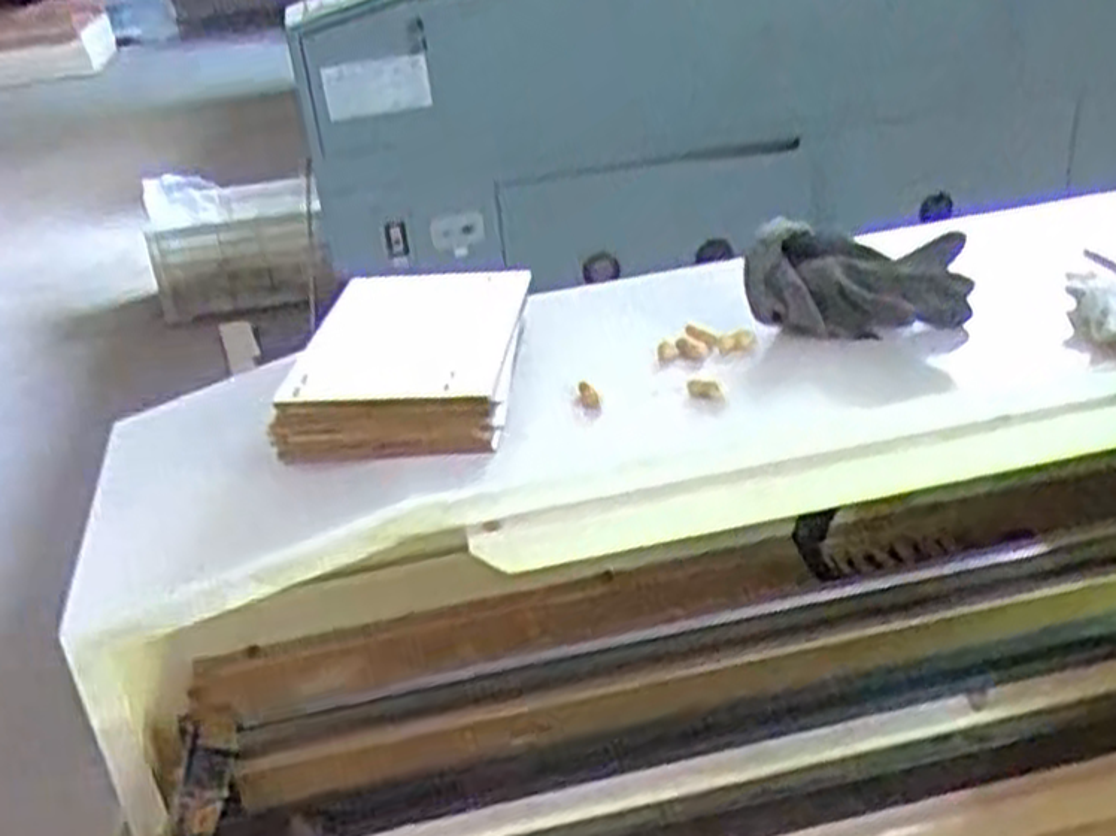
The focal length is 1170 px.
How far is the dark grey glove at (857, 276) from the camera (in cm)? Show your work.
Opposite edges: (743, 271), (974, 287)
True size ≈ 15.2 cm
Apparent size = √((974 - 743)² + (287 - 271)²) = 232 px
Depth = focal length × true size / apparent size = 1170 × 15.2 / 232 = 76.7 cm
